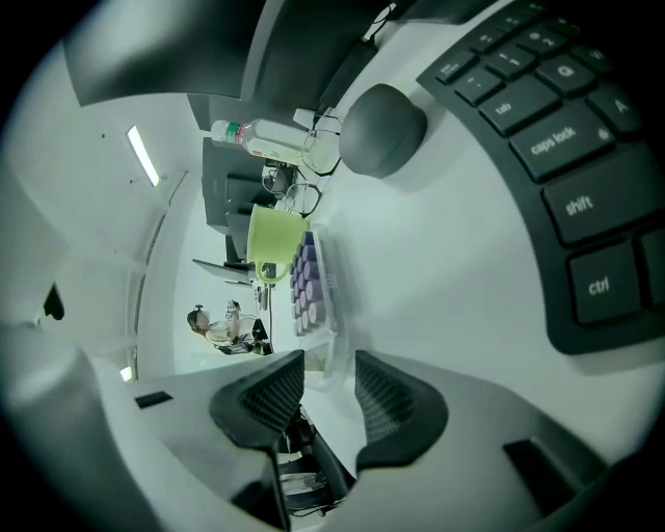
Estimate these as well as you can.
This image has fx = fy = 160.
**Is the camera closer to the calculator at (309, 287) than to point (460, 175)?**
Nope

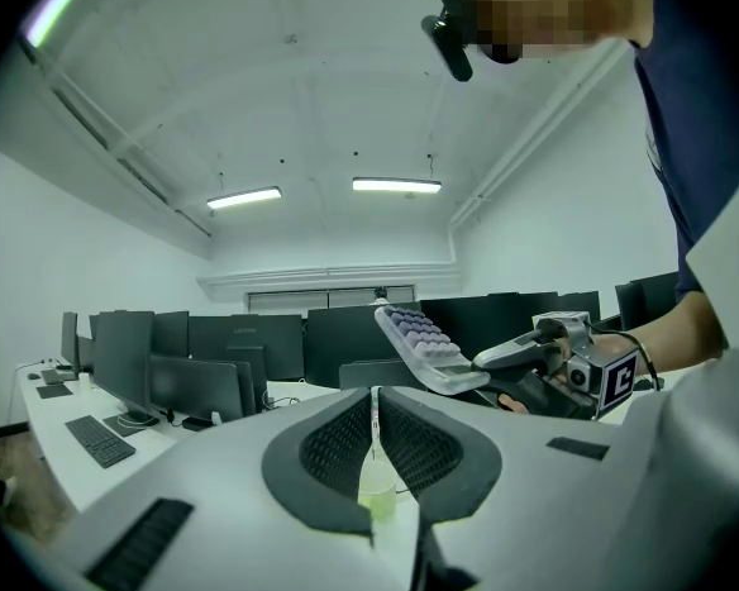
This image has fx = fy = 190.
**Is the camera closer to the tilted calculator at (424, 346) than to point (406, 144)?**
Yep

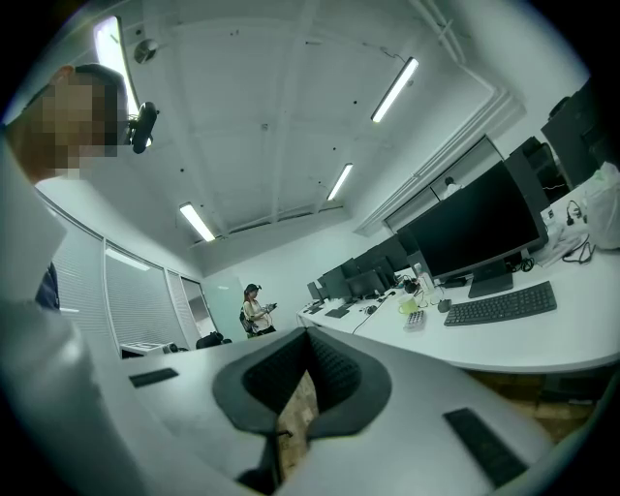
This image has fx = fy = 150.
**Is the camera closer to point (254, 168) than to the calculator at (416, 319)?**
Nope

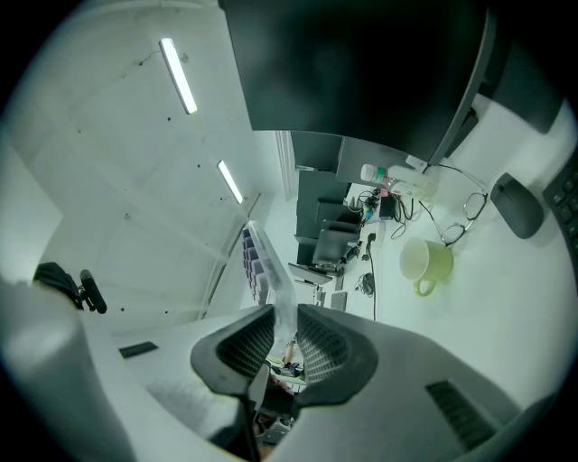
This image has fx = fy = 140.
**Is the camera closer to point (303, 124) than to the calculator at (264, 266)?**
Nope

